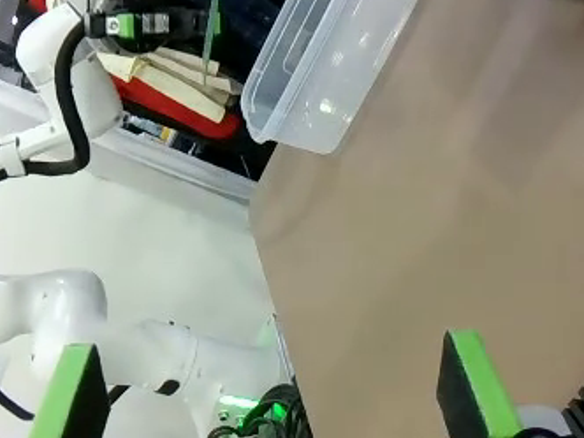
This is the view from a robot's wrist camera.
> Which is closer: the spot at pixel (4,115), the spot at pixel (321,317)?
The spot at pixel (321,317)
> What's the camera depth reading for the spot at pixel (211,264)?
85.7 inches
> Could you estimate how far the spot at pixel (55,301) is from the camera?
36.5 inches
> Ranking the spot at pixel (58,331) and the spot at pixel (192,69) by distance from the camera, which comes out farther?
The spot at pixel (192,69)
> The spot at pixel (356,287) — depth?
25.1 inches
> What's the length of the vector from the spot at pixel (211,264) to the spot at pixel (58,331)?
50.6 inches
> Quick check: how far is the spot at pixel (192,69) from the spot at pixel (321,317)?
57.6 inches
